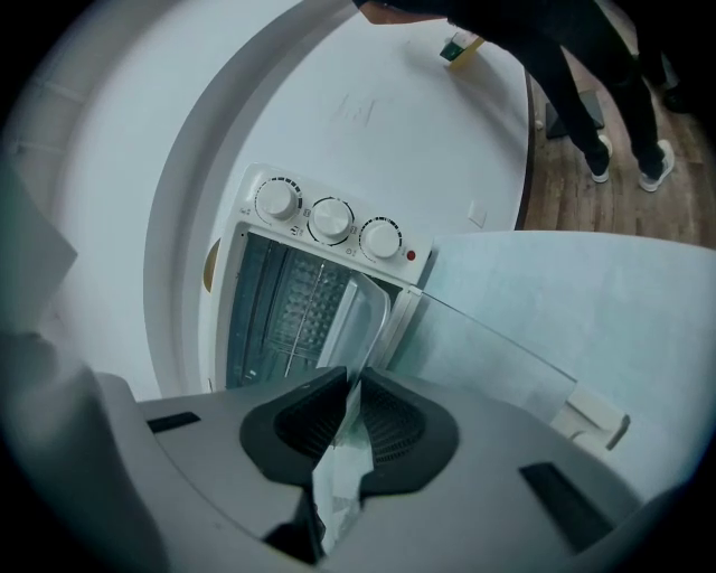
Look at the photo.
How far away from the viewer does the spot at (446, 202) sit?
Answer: Estimated at 59.5 centimetres.
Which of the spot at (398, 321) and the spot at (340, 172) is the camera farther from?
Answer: The spot at (340, 172) is deeper.
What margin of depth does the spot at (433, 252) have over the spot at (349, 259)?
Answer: By about 4.2 centimetres.
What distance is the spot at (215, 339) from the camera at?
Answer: Looks like 17.9 centimetres.
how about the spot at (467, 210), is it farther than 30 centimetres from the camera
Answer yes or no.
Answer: yes
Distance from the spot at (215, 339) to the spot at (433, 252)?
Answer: Somewhere around 32.4 centimetres.
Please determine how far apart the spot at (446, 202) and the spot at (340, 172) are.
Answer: Roughly 42.8 centimetres.
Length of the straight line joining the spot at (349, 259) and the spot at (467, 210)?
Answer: Estimated: 71.3 centimetres.
